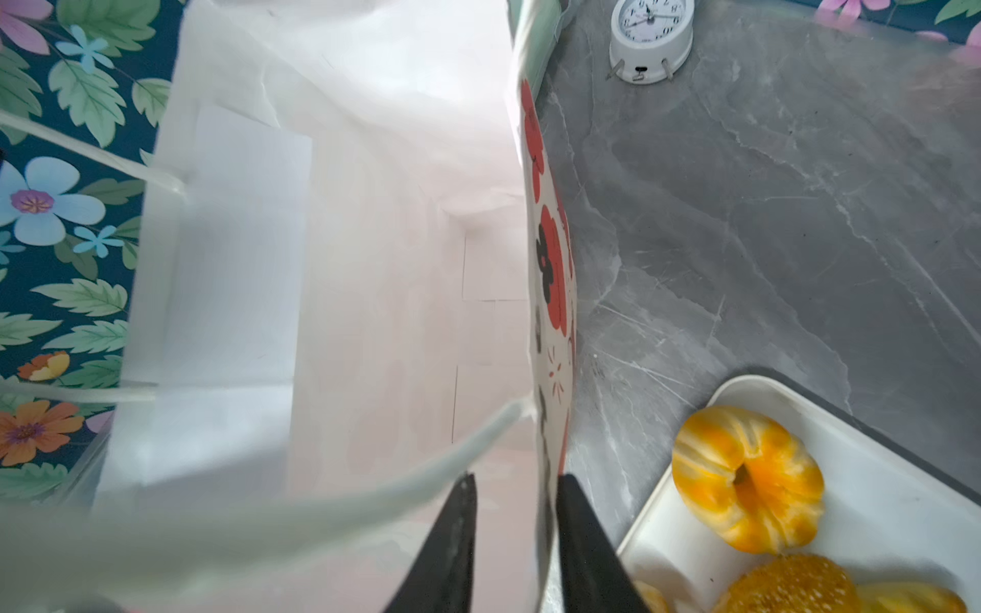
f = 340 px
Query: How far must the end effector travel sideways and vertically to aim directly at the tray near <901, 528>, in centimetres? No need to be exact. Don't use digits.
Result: right by twenty-eight centimetres; down by sixteen centimetres
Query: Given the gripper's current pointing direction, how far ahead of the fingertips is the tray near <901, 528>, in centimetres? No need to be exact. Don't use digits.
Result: eight centimetres
